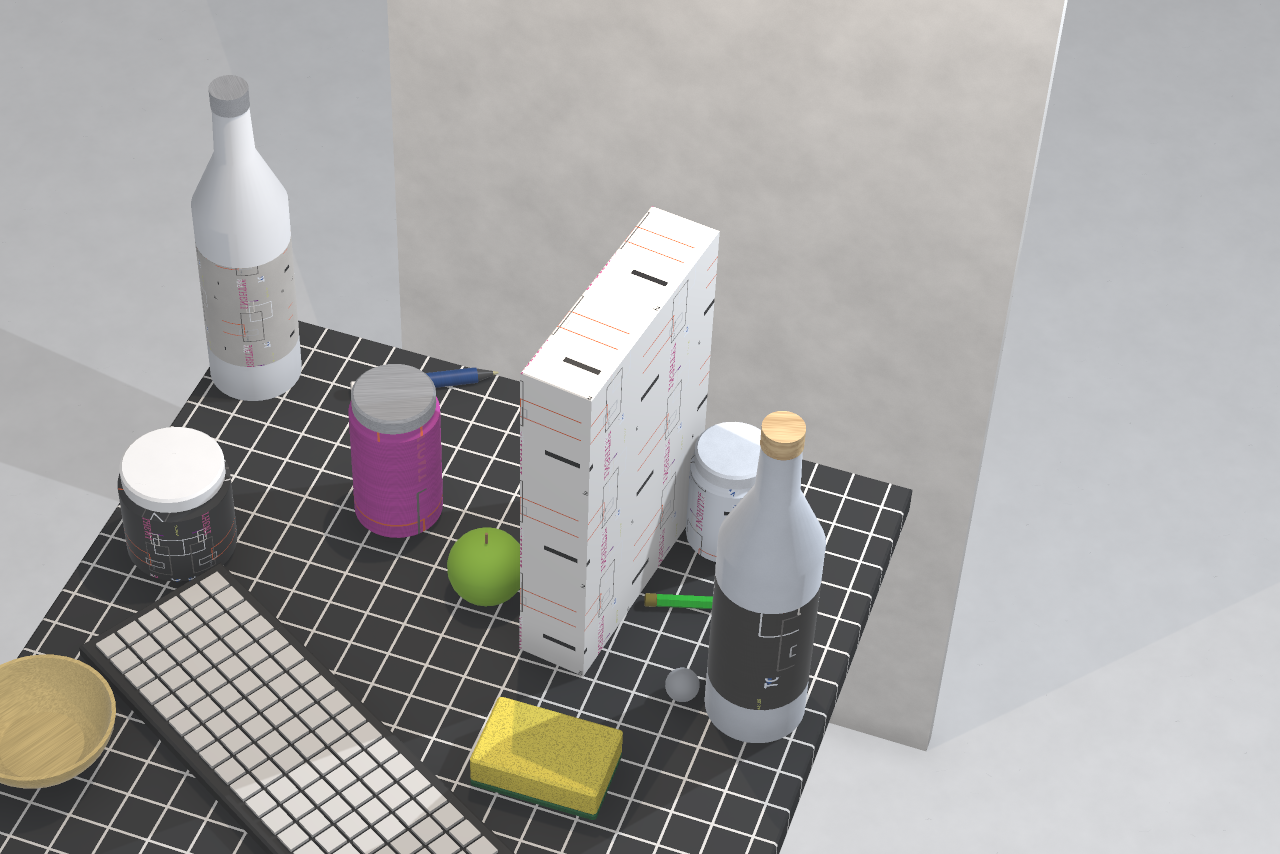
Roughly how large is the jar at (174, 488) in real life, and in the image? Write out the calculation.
True size ≈ 11.9 cm
Edges: (168, 427), (185, 580)
Size in the image = sqrt((185 - 168)^2 + (580 - 427)^2) = 154 px
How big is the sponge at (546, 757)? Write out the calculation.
True size ≈ 10.2 cm
Edges: (479, 738), (612, 776)
Size in the image = sqrt((612 - 479)^2 + (776 - 738)^2) = 138 px
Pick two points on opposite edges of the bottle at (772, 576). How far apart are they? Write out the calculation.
True size ≈ 7.4 cm
Edges: (715, 571), (820, 582)
Size in the image = sqrt((820 - 715)^2 + (582 - 571)^2) = 106 px
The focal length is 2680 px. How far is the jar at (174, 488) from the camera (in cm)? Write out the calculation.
Depth = focal length * true size / size in the image = 2680 * 11.9 / 154 = 207.1 cm
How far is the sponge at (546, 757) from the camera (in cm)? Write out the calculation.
Depth = focal length * true size / size in the image = 2680 * 10.2 / 138 = 198.1 cm
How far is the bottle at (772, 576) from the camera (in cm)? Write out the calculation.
Depth = focal length * true size / size in the image = 2680 * 7.4 / 106 = 187.1 cm
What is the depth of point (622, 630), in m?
2.06
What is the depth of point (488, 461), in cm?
217.9
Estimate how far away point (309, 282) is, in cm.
343.1
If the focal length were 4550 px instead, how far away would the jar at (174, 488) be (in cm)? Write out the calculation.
Depth = focal length * true size / size in the image = 4550 * 11.9 / 154 = 351.6 cm
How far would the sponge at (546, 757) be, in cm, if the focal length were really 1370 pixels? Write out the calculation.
Depth = focal length * true size / size in the image = 1370 * 10.2 / 138 = 101.3 cm
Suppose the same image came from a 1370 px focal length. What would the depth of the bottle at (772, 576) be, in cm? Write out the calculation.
Depth = focal length * true size / size in the image = 1370 * 7.4 / 106 = 95.6 cm
